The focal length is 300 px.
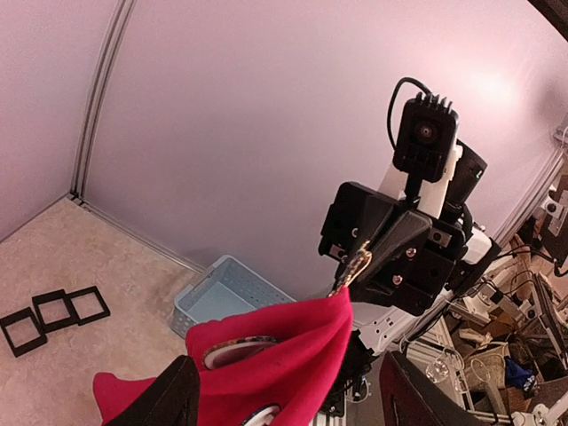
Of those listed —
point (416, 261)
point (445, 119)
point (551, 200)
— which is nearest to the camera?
point (445, 119)

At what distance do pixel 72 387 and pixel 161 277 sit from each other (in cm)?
32.6

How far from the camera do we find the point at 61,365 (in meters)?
0.374

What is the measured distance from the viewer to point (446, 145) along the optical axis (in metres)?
0.164

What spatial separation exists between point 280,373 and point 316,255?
0.608 metres

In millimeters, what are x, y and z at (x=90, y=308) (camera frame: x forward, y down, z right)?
(491, 186, -363)

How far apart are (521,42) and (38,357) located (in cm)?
107.7

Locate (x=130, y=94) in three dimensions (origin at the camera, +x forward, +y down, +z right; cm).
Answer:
(61.7, -26.4, -34.9)

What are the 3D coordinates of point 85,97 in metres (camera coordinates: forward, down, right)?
(0.589, -0.263, -0.458)

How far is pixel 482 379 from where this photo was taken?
0.955 meters

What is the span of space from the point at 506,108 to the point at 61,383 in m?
0.968

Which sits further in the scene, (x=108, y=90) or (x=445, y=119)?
(x=108, y=90)

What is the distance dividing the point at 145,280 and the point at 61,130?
0.390 m

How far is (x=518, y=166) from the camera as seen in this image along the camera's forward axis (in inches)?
21.91

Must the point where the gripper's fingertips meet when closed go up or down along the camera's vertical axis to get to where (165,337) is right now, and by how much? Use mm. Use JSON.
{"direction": "down", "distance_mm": 191}

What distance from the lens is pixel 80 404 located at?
34.3cm

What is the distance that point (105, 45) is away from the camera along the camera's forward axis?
0.543 meters

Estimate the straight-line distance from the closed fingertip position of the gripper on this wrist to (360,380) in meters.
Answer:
0.673

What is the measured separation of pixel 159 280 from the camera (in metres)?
0.637

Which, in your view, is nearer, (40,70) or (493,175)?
(40,70)

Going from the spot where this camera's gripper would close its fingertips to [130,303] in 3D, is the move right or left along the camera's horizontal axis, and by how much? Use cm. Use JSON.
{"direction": "left", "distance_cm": 30.5}

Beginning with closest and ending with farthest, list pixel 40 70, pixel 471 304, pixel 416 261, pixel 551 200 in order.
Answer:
pixel 416 261 → pixel 40 70 → pixel 551 200 → pixel 471 304

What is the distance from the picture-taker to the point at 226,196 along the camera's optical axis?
68.7cm

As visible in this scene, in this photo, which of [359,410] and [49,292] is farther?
[359,410]

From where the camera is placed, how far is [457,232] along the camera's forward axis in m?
0.192

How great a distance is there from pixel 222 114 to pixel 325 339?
22.59 inches

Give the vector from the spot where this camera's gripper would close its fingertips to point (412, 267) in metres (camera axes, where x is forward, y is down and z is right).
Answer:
(0.096, -0.015, 0.084)
